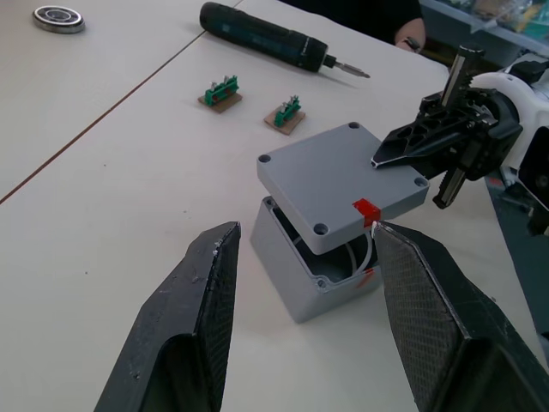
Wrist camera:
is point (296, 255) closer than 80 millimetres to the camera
no
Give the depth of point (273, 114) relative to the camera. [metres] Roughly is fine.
Estimated at 0.36 metres.
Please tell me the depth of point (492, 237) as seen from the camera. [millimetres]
Depth: 334 millimetres.
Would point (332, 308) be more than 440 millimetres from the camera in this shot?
no
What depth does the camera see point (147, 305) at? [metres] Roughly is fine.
It's about 0.07 metres away.
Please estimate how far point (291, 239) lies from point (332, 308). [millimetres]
That's roughly 57 millimetres.
